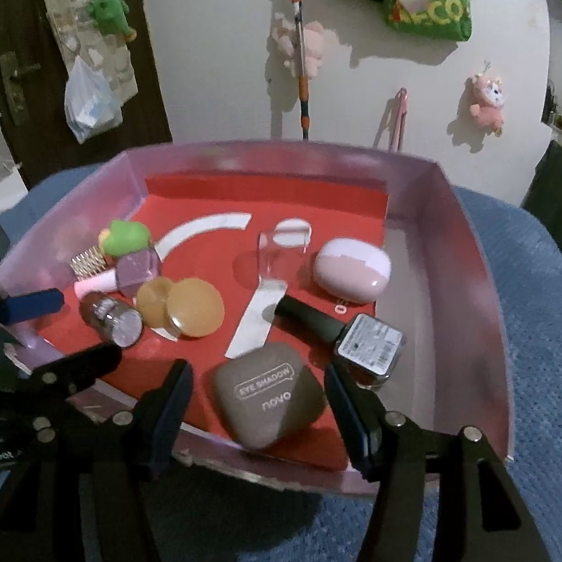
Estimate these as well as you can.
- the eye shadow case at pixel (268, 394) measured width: 5.2 cm
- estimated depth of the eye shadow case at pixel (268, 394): 12.8 cm
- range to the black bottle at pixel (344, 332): 14.3 cm
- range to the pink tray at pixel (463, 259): 13.0 cm
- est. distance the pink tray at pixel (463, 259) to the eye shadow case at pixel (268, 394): 13.3 cm
